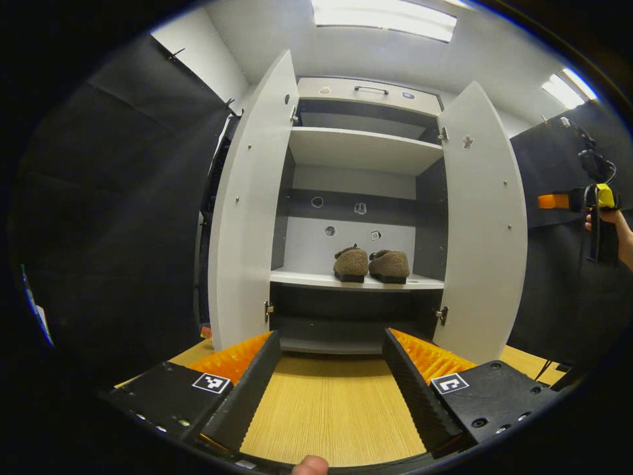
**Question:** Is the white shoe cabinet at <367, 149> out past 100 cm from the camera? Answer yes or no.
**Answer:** no

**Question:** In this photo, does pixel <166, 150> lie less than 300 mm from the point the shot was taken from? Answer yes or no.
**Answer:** no

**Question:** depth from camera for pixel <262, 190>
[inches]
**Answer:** 15.2 in

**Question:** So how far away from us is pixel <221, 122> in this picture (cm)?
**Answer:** 104.7 cm

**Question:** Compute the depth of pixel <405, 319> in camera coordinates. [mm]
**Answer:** 601 mm

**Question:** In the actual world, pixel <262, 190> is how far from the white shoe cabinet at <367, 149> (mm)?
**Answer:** 404 mm

